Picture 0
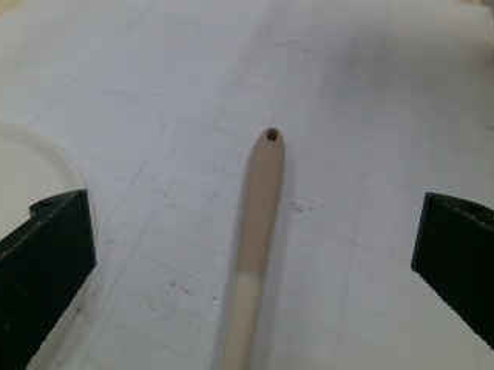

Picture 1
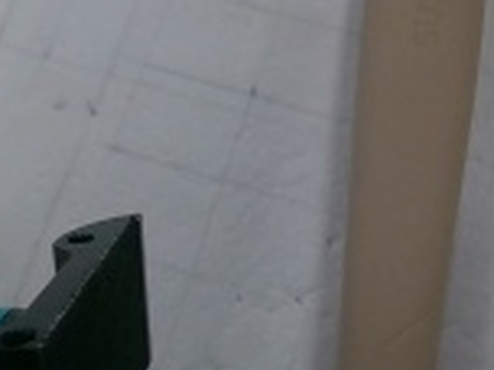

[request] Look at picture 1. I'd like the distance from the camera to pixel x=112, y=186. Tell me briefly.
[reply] Somewhere near 0.143 metres.
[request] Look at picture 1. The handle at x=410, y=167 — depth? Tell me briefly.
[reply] Somewhere near 0.124 metres.
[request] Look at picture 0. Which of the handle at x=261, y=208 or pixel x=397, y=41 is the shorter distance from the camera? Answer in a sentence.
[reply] The closer one is the handle at x=261, y=208.
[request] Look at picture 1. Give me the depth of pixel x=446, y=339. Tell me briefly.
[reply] Looks like 0.129 metres.
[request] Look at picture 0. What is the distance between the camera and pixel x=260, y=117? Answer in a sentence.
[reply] It's 0.282 metres away.
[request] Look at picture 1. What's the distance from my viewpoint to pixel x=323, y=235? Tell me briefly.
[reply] Around 0.137 metres.
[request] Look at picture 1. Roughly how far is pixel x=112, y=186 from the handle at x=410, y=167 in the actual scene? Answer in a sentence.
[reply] I'd say 0.059 metres.
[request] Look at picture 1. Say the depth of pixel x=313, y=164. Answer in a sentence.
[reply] The depth is 0.142 metres.
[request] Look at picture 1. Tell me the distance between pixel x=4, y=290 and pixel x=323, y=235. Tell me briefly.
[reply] Around 0.063 metres.
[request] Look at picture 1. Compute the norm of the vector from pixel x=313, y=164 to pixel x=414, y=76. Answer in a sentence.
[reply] It comes to 0.027 metres.
